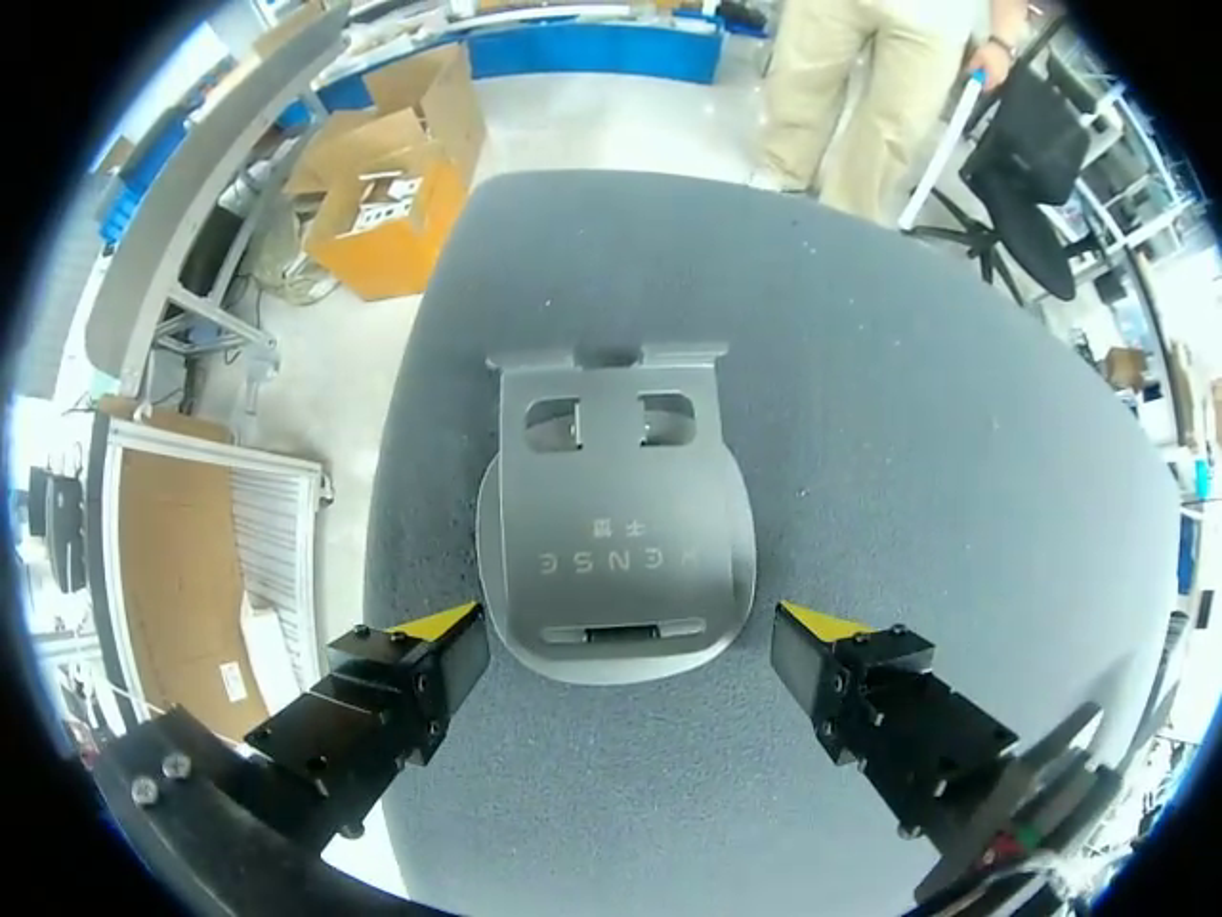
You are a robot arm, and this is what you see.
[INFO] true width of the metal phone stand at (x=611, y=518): 0.086m
